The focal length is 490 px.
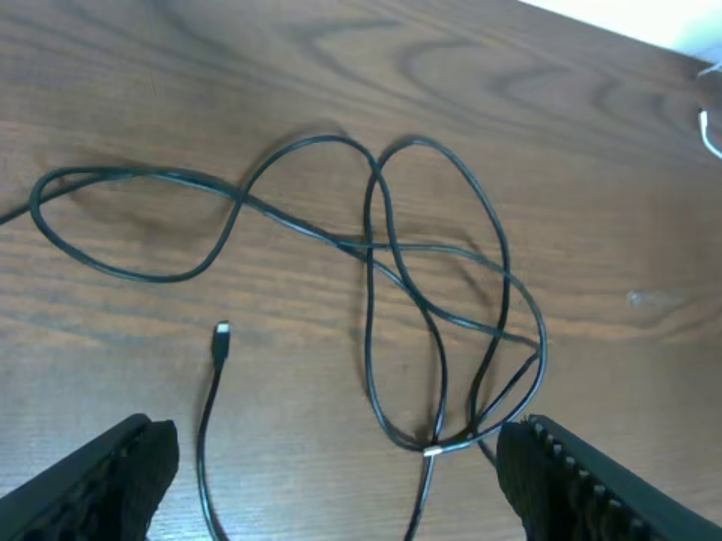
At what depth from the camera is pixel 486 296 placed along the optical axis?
43.1cm

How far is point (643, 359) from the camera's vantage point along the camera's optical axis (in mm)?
499

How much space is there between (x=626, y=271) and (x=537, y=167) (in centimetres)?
14.5

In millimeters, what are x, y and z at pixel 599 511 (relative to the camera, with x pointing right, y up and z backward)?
(34, -34, -70)

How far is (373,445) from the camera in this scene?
14.41 inches

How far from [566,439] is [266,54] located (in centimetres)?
37.3

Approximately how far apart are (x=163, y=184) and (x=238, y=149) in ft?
0.199

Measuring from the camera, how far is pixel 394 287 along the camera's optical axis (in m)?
0.394

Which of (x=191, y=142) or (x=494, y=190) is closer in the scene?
(x=191, y=142)

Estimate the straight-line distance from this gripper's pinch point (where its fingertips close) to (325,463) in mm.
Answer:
275

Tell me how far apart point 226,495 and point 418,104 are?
346 mm

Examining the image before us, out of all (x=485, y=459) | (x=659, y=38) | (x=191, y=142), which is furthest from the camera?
(x=659, y=38)

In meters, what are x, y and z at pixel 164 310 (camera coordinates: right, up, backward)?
(-0.131, -0.026, -0.319)

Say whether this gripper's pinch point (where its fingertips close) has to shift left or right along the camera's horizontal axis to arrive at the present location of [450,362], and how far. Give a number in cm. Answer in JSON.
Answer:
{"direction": "right", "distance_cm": 7.8}

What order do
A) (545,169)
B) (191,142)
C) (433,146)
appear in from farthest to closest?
1. (545,169)
2. (433,146)
3. (191,142)

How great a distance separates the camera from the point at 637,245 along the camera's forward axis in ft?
1.715

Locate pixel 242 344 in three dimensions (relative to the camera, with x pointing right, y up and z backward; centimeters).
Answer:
(-8.3, -5.2, -33.7)

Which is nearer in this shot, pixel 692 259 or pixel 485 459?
pixel 485 459

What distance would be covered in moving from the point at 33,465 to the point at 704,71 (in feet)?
2.638

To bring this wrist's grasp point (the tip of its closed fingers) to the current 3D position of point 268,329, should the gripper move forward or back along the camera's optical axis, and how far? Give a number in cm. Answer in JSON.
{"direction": "forward", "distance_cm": 25.1}

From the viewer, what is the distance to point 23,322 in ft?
0.934

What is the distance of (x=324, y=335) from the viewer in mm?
363

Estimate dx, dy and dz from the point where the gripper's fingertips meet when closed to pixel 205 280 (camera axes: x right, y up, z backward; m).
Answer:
(-0.103, 0.027, -0.238)

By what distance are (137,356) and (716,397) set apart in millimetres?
580

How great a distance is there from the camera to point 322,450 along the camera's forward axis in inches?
13.74

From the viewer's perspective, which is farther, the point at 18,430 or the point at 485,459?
the point at 485,459

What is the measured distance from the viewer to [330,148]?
1.279 feet
